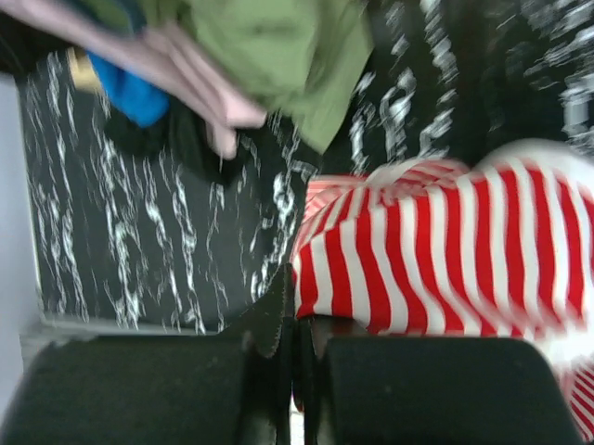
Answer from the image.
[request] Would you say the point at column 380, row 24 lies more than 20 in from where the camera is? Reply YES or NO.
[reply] NO
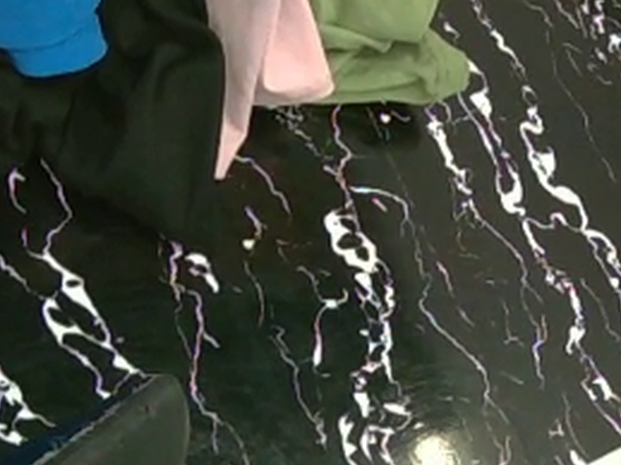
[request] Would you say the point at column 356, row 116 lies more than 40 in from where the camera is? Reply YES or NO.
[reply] NO
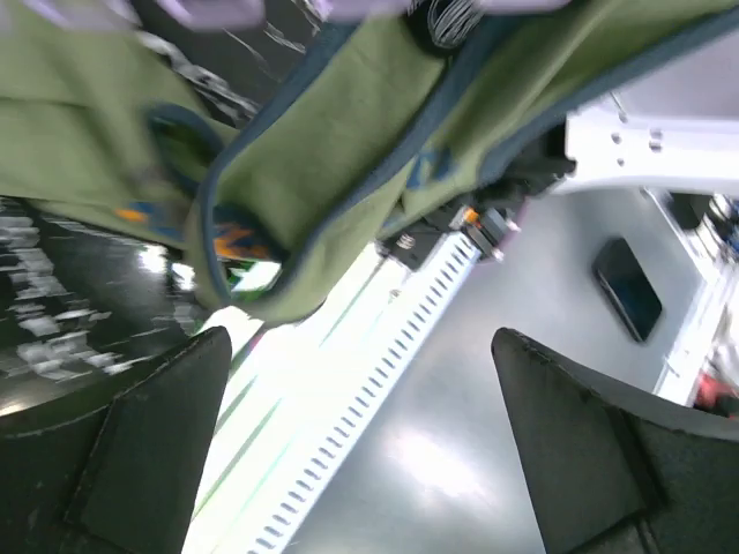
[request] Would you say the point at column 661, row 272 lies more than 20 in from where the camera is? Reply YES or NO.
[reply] YES
